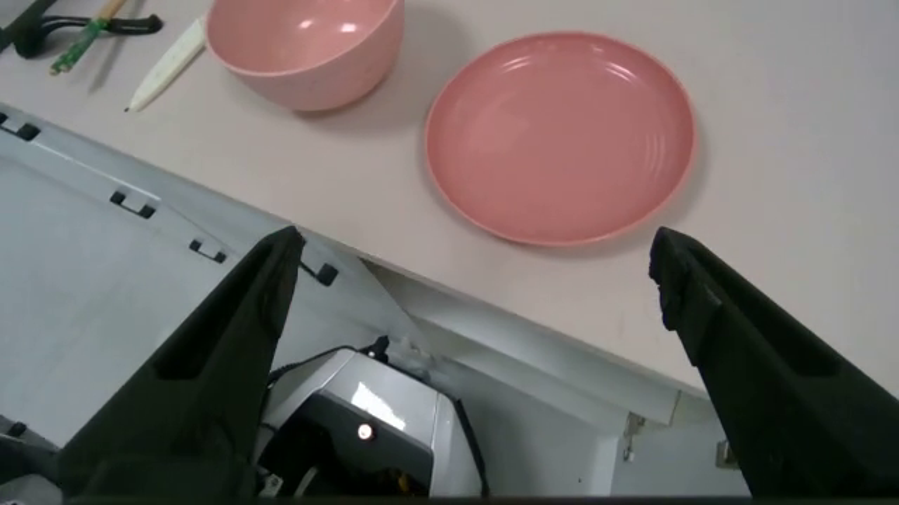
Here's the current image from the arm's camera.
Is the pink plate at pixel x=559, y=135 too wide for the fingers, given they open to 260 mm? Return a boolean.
false
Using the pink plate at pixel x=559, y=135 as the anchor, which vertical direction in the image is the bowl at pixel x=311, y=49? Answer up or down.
up
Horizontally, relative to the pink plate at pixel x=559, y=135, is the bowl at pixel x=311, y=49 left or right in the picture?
left
